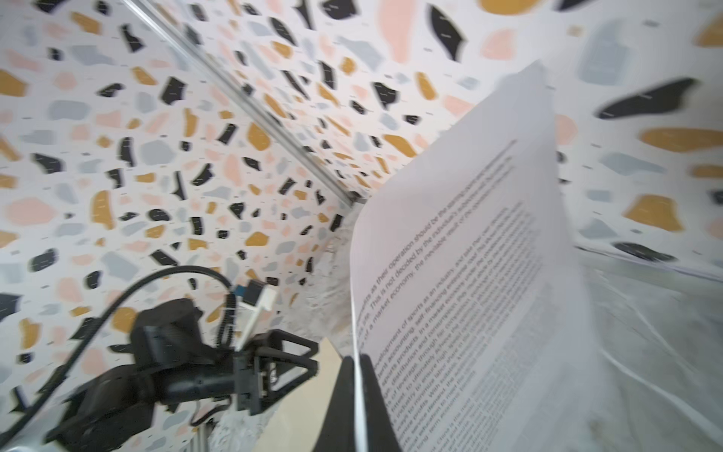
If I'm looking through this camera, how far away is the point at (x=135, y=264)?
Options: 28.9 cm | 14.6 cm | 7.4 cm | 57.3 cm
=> 57.3 cm
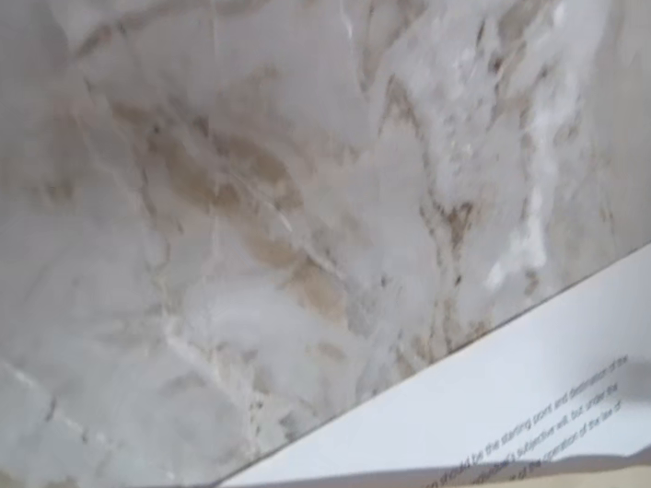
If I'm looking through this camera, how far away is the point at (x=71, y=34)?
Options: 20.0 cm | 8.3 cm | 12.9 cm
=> 12.9 cm
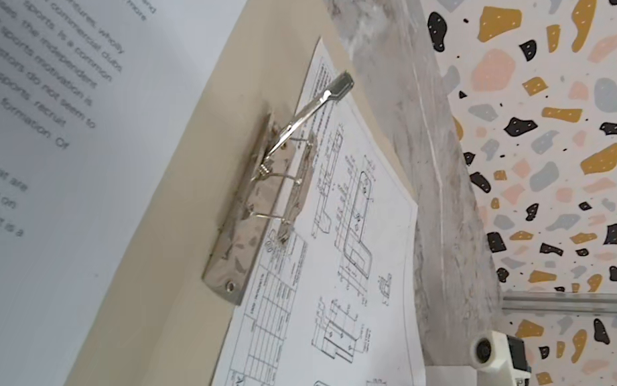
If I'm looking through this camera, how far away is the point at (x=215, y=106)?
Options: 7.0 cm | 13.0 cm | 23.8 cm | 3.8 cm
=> 23.8 cm
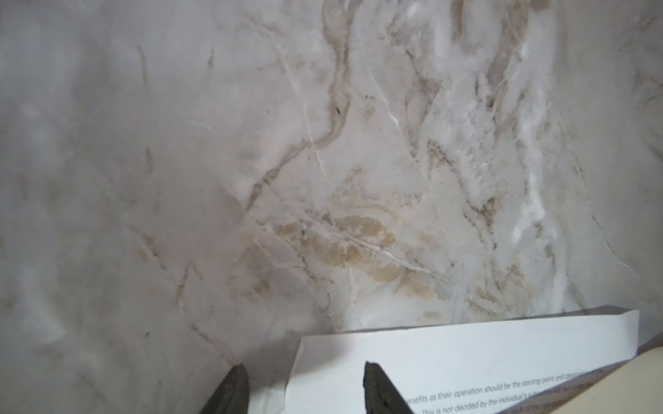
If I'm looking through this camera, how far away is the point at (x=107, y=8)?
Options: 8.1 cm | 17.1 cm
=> 8.1 cm
